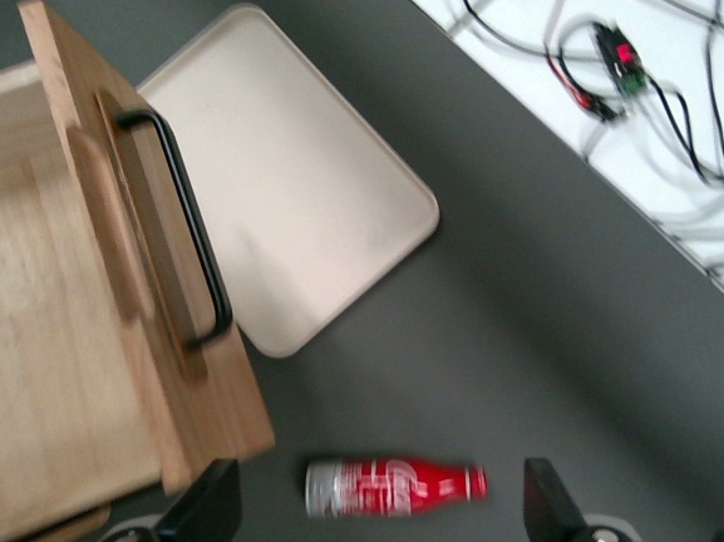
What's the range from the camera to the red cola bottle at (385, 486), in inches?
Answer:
19.3
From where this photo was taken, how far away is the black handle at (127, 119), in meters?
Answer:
0.306
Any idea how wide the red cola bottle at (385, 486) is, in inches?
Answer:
2.2
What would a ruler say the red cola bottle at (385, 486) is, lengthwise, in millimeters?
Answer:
188
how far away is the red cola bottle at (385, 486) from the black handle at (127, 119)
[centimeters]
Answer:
38.9
